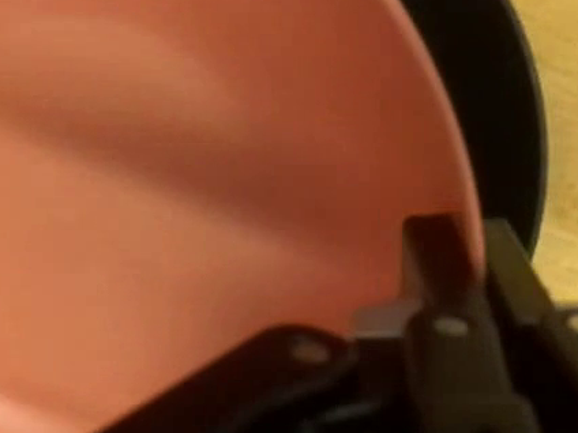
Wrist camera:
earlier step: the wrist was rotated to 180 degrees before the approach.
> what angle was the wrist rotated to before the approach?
180 degrees
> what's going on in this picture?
a black gripper has its fingers at the rim of a smooth pinkish-orange dish, with a dark round item behind it on a light yellowish surface.
> Report the point-to-point distance between point (x=67, y=229) and the point located at (x=455, y=11). In cm, please. Answer in JSON.
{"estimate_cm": 11.3}
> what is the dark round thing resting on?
it's on a light yellowish surface that looks like wood.
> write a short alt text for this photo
close-up of a robot gripper at the edge of a coral-colored dish.
> Which is the more distant of point (x=120, y=252) and point (x=364, y=93)? Answer in JSON.
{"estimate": "point (x=120, y=252)"}
